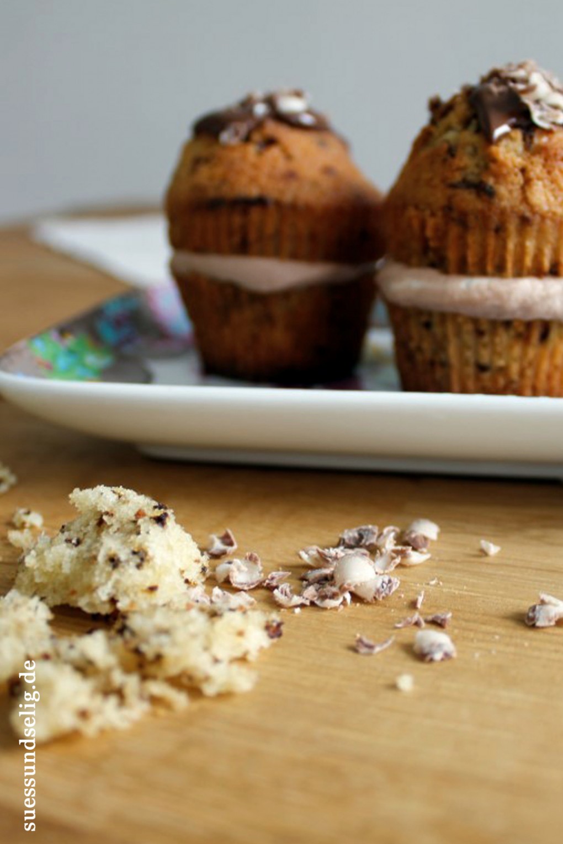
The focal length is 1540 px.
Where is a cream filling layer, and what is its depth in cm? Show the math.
Location: (265, 270)
Edges: (170, 265), (371, 272)
Apparent size = √((371 - 170)² + (272 - 265)²) = 201 px
Actual size ≈ 5.3 cm
Distance = focal length · actual size / apparent size = 1540 · 5.3 / 201 = 40.6 cm
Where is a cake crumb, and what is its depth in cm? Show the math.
Location: (113, 555)
Edges: (20, 564), (197, 549)
Apparent size = √((197 - 20)² + (564 - 549)²) = 178 px
Actual size ≈ 3.4 cm
Distance = focal length · actual size / apparent size = 1540 · 3.4 / 178 = 29.4 cm
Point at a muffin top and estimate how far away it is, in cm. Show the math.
Location: (266, 159)
Edges: (180, 159), (350, 158)
Apparent size = √((350 - 180)² + (159 - 158)²) = 170 px
Actual size ≈ 4.5 cm
Distance = focal length · actual size / apparent size = 1540 · 4.5 / 170 = 40.8 cm
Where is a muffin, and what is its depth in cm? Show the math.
Location: (272, 243)
Edges: (255, 96), (290, 382)
Apparent size = √((290 - 255)² + (382 - 96)²) = 288 px
Actual size ≈ 7.6 cm
Distance = focal length · actual size / apparent size = 1540 · 7.6 / 288 = 40.6 cm
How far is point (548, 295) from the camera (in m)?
0.349
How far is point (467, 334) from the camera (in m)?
0.359
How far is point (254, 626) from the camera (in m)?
0.278
